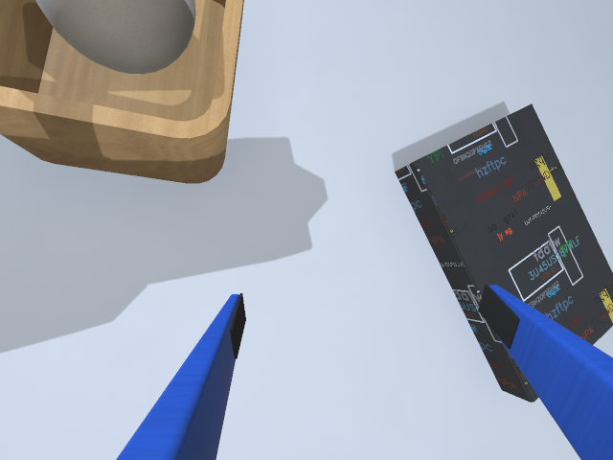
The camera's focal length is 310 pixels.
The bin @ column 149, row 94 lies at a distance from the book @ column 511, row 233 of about 24.7 centimetres.
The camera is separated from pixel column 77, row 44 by 13.6 centimetres.
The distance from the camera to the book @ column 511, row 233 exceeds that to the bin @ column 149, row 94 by 3.8 centimetres.
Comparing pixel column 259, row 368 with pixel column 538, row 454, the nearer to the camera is pixel column 259, row 368.
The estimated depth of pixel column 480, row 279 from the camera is 20.1 centimetres.
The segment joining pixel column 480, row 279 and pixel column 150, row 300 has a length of 20.0 centimetres.
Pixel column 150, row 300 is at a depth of 16.6 centimetres.
